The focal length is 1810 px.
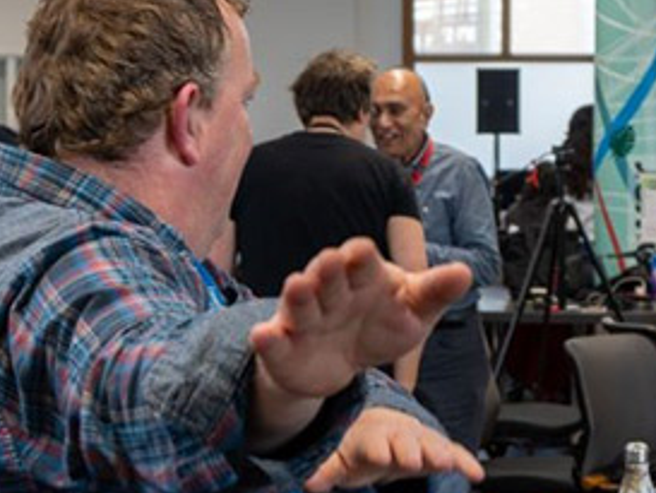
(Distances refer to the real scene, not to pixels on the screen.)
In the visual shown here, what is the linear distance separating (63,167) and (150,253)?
5.2 inches

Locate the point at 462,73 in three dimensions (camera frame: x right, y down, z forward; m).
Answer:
(1.32, -1.69, 17.59)

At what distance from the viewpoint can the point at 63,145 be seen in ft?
4.69

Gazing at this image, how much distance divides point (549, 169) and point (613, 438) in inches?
143

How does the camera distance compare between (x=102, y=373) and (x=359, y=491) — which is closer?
(x=102, y=373)

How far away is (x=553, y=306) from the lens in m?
8.01

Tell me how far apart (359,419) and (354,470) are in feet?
0.11

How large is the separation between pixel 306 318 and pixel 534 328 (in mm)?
7595

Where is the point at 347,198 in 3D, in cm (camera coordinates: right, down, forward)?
(5, -12, 462)

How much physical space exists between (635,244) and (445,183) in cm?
531

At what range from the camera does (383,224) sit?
4671 millimetres

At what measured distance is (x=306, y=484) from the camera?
1.23 metres

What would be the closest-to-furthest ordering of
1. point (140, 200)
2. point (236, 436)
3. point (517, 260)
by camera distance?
point (236, 436)
point (140, 200)
point (517, 260)

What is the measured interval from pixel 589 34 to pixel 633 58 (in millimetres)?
7065

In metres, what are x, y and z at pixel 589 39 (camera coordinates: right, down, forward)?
(2.59, -2.05, 17.78)

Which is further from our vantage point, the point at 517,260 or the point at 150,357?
the point at 517,260

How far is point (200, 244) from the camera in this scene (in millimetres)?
1483

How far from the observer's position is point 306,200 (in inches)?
182

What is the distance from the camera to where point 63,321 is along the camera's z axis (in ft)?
3.95

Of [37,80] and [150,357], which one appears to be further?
[37,80]

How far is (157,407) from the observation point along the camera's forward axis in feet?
3.55

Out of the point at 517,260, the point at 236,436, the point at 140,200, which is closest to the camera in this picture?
the point at 236,436

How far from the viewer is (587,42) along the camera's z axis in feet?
58.5
